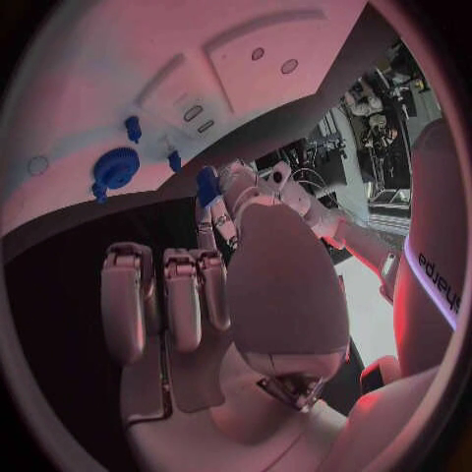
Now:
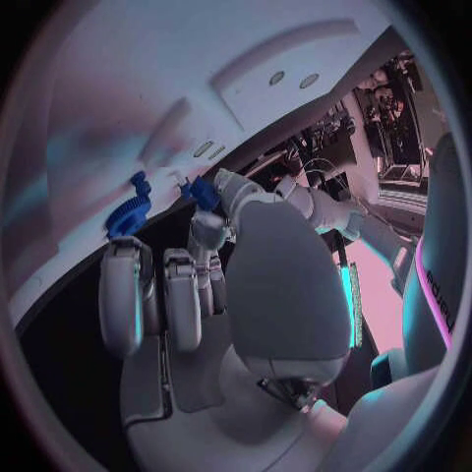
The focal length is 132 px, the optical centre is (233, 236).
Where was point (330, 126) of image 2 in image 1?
[323, 147]
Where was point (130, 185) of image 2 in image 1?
[122, 128]
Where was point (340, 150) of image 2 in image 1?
[331, 170]
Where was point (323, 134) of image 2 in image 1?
[315, 154]
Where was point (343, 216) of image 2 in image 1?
[332, 224]
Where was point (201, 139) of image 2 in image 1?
[191, 99]
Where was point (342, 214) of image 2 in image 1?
[331, 221]
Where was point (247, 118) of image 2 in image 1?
[234, 92]
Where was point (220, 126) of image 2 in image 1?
[210, 96]
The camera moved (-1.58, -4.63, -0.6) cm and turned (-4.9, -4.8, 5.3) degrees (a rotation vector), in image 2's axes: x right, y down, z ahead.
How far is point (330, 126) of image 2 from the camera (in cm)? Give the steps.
Match in image 1: (323, 147)
Lens distortion: too large to triangulate
Depth ≈ 91.7 cm
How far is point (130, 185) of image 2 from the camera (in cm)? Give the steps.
Match in image 1: (122, 128)
Lens distortion: too large to triangulate
Depth ≈ 9.6 cm
